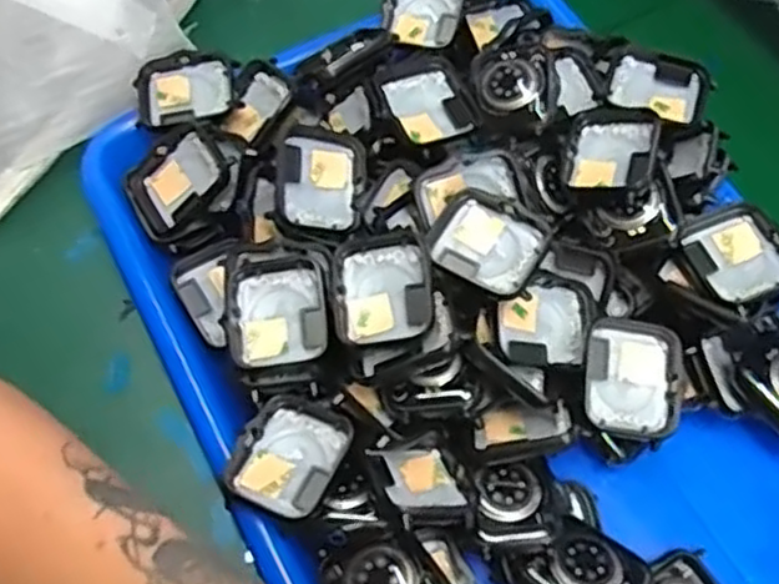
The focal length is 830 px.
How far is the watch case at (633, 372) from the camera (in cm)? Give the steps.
Edge pixels: (634, 321), (634, 441)
Real size ≈ 4.6 cm
Size in the image = 441 - 321 = 120 px
Depth = focal length * real size / size in the image = 830 * 4.6 / 120 = 31.8 cm
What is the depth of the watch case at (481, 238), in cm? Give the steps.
Edge pixels: (438, 217), (538, 266)
Real size ≈ 4.3 cm
Size in the image = sqrt((538 - 438)^2 + (266 - 217)^2) = 111 px
Depth = focal length * real size / size in the image = 830 * 4.3 / 111 = 32.2 cm
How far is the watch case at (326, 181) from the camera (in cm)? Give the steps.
Edge pixels: (320, 128), (320, 234)
Real size ≈ 4.3 cm
Size in the image = 234 - 128 = 106 px
Depth = focal length * real size / size in the image = 830 * 4.3 / 106 = 33.7 cm
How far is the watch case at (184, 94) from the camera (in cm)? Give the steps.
Edge pixels: (134, 86), (234, 86)
Real size ≈ 4.6 cm
Size in the image = 234 - 134 = 100 px
Depth = focal length * real size / size in the image = 830 * 4.6 / 100 = 38.2 cm
